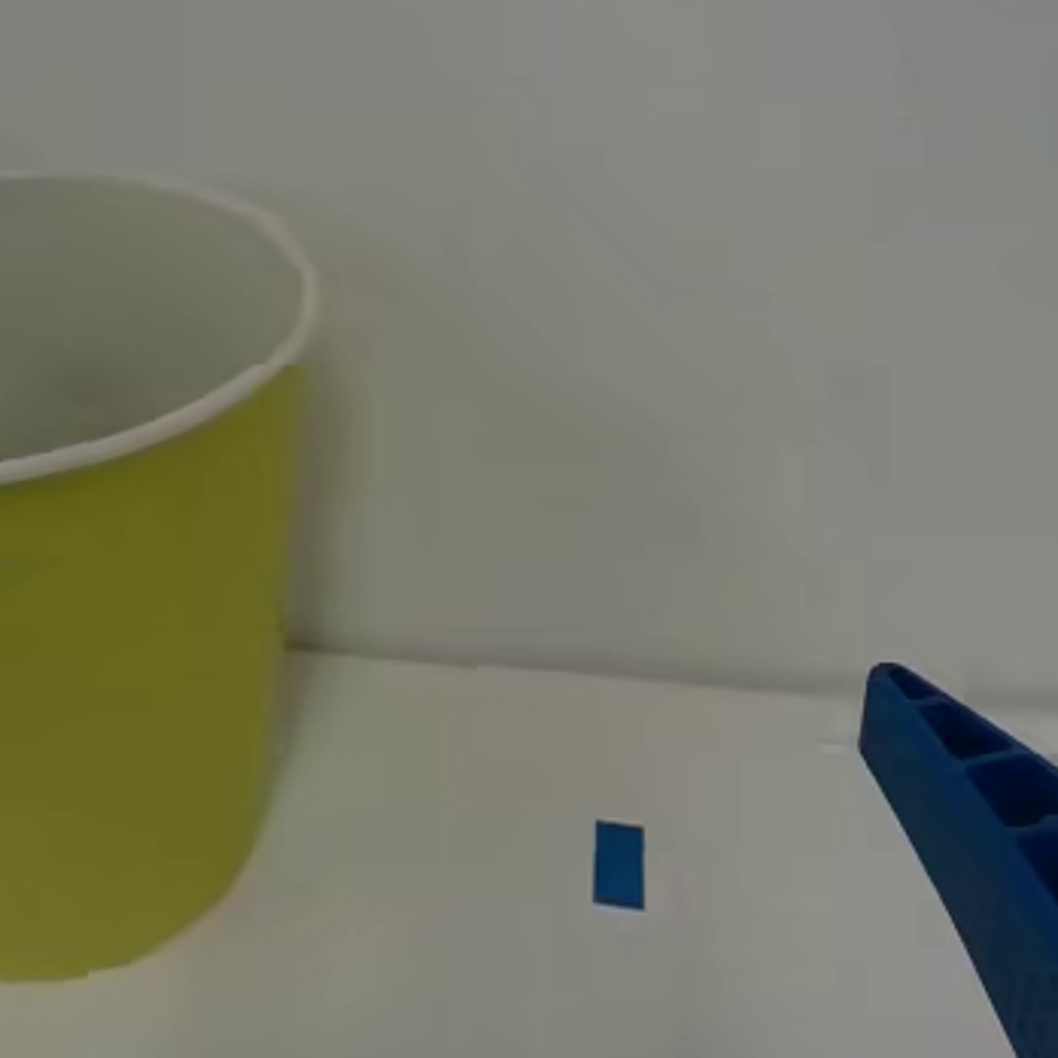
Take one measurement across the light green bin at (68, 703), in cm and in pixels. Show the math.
Real span: about 28.3 cm
Edge pixels: (9, 177), (9, 980)
Span in pixels = 980 - 177 = 803 px
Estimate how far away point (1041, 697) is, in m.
0.54
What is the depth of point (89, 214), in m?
0.44
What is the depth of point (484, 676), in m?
0.55
